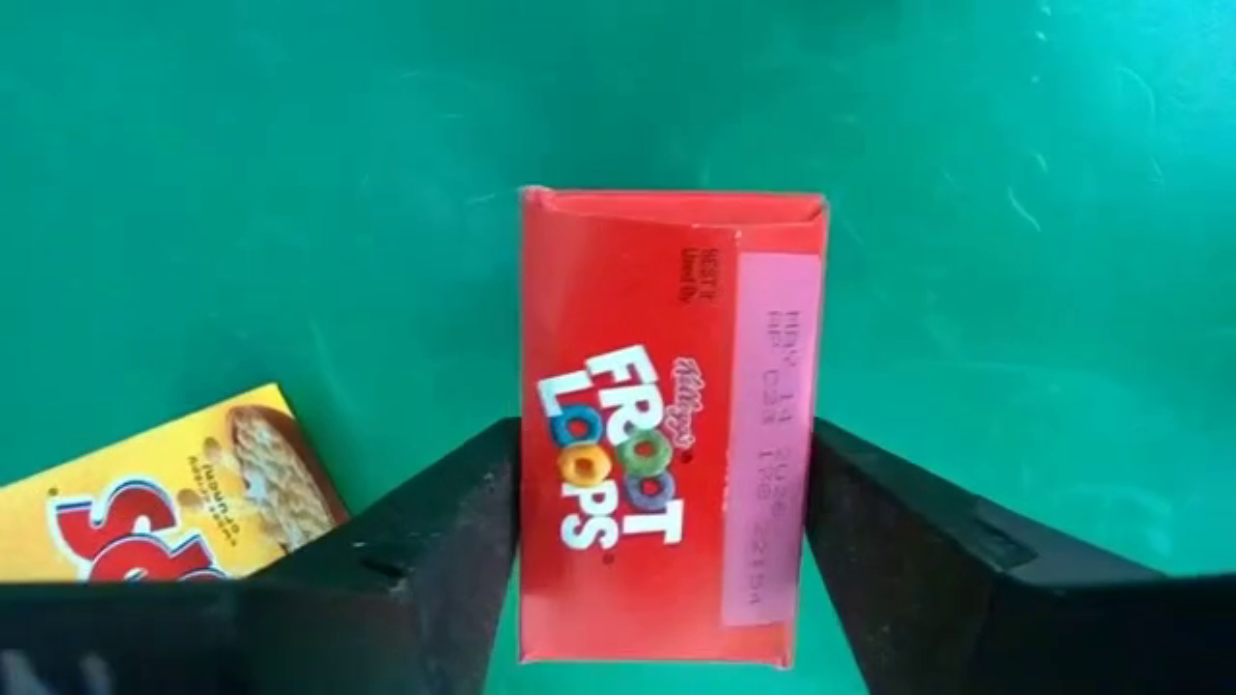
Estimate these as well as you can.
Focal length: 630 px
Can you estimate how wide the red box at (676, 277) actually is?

4.1 cm.

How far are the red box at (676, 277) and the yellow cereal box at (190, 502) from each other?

14.0 cm.

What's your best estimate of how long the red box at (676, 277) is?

6.9 cm.

